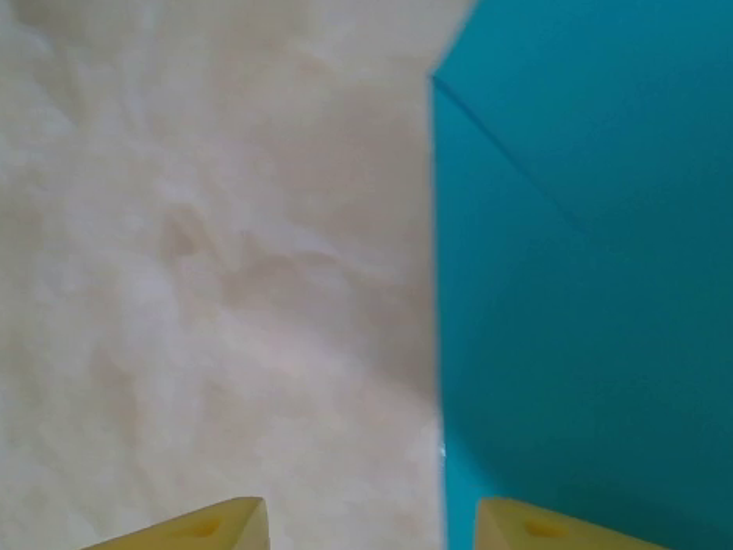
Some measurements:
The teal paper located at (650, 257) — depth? 90 millimeters
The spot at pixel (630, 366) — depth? 93 millimeters
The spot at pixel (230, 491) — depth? 154 millimeters
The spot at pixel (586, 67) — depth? 93 millimeters
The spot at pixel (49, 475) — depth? 201 millimeters
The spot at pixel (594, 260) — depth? 96 millimeters
